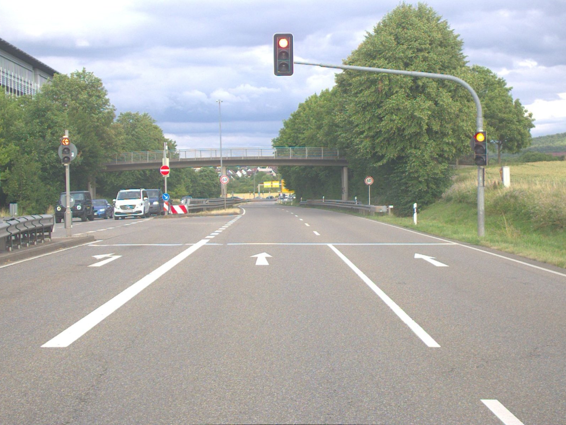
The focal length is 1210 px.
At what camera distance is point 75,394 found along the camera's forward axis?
900cm

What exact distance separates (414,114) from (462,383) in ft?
217

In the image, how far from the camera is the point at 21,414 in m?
8.16

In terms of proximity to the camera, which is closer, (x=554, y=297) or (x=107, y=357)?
(x=107, y=357)

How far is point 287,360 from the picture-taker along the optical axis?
10.8 m

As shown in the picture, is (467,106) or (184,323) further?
(467,106)

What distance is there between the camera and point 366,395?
8.91 meters

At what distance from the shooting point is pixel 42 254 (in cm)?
2780

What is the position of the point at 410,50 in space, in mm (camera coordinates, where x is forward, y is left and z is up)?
(76385, -8073, 10162)

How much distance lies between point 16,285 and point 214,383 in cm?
1023

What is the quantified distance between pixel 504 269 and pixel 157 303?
9387 mm

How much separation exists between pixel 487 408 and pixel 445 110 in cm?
6818

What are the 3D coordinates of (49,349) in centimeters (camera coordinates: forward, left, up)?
(1146, 221, -128)

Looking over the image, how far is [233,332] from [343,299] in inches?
160

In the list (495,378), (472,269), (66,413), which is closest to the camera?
(66,413)

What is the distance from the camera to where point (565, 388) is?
936cm

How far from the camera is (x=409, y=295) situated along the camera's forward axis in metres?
17.7

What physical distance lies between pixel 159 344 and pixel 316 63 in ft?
91.9

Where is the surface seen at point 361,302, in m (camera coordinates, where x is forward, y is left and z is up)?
(16.20, -1.04, -1.20)

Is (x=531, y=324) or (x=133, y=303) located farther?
(x=133, y=303)

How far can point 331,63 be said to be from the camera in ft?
128

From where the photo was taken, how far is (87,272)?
21.9m

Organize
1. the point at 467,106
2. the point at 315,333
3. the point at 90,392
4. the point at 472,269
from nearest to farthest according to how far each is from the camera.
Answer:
the point at 90,392
the point at 315,333
the point at 472,269
the point at 467,106
